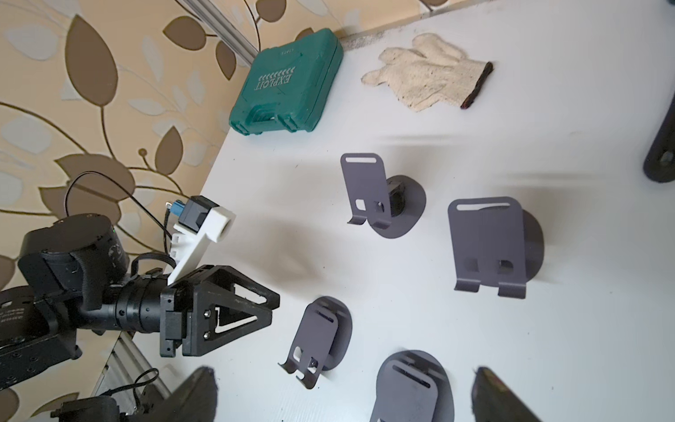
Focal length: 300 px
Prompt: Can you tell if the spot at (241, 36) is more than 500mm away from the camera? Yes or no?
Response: Yes.

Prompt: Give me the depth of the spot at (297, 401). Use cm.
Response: 37.9cm.

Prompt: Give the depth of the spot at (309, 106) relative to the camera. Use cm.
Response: 55.5cm.

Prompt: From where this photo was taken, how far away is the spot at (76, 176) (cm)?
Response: 61.8cm.

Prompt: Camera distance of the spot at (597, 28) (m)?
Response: 0.334m.

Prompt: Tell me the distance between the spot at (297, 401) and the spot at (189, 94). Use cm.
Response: 69.9cm.

